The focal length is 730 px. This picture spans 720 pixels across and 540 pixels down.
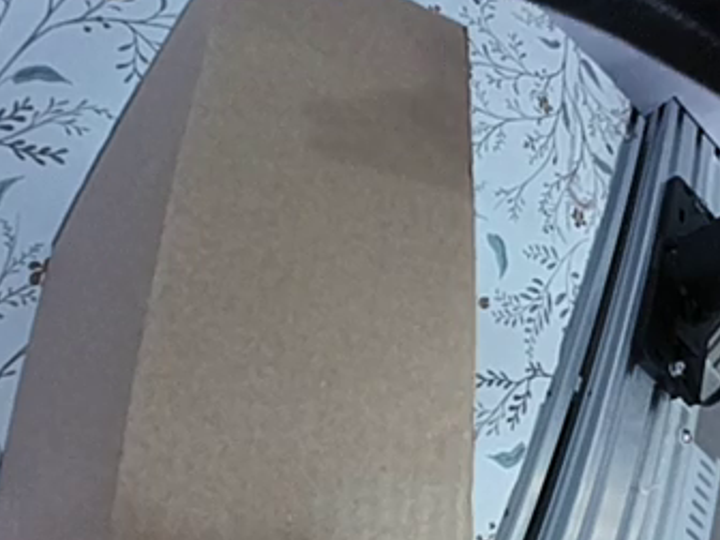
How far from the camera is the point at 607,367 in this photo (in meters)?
0.437

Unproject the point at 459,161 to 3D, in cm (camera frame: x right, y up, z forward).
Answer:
(2.0, 2.2, 14.4)

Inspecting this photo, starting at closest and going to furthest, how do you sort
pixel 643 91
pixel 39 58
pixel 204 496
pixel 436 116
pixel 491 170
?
pixel 204 496
pixel 436 116
pixel 39 58
pixel 491 170
pixel 643 91

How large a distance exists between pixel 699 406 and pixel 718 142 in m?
0.319

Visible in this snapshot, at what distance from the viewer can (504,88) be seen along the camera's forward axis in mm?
490

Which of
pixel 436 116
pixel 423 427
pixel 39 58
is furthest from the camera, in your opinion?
pixel 39 58

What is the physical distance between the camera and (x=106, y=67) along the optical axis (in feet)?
1.069

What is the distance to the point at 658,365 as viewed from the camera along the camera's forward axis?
453 mm

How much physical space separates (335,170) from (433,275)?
0.084 feet

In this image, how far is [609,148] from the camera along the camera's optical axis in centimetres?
53.7

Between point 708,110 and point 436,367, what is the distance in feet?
2.098

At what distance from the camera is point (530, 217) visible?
1.480 ft

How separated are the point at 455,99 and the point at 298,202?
49 mm

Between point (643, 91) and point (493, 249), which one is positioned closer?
point (493, 249)

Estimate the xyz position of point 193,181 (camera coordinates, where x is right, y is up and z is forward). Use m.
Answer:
(-0.026, 0.014, 0.114)

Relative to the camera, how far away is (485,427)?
0.366 metres

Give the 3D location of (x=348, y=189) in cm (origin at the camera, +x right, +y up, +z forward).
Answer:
(-0.2, 1.4, 12.8)

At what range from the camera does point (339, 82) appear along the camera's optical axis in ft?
0.449

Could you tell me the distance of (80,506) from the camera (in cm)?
10.5

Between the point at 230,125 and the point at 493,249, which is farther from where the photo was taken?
the point at 493,249

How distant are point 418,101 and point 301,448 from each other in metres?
0.075

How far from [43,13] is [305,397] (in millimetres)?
290

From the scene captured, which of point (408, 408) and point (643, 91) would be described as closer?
point (408, 408)
